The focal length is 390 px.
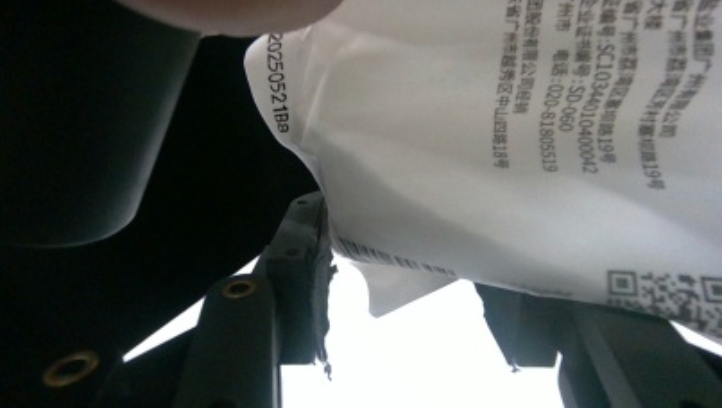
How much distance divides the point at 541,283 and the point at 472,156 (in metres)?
0.025

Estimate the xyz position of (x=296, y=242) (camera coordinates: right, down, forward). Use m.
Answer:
(-0.013, 0.008, 0.080)

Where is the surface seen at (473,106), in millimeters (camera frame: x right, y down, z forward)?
(19, -16, 64)

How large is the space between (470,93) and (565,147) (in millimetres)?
17

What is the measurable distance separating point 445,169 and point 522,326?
3.4 cm

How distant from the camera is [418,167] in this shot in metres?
0.070

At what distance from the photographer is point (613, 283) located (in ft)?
0.202

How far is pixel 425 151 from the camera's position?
0.226 ft

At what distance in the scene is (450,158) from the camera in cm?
6.7

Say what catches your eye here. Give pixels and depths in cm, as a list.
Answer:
- printed packet [525,120]: 6.1 cm

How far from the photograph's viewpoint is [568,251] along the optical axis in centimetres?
6.3

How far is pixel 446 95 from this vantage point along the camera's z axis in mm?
66

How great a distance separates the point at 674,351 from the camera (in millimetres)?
55

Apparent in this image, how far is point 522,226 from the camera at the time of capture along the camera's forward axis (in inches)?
2.54

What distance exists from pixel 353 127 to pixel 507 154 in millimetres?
29
